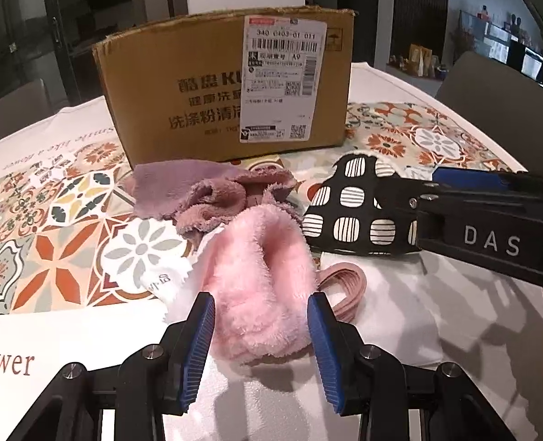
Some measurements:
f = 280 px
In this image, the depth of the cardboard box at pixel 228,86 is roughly 224 millimeters.
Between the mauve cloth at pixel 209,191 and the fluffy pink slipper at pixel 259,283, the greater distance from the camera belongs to the mauve cloth.
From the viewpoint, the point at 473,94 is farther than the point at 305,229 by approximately 223 millimeters.
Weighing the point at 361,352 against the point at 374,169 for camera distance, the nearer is the point at 361,352.
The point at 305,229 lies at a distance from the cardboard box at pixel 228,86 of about 141 millimeters.
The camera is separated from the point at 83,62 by 2332 millimeters.
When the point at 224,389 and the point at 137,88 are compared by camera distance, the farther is the point at 137,88.
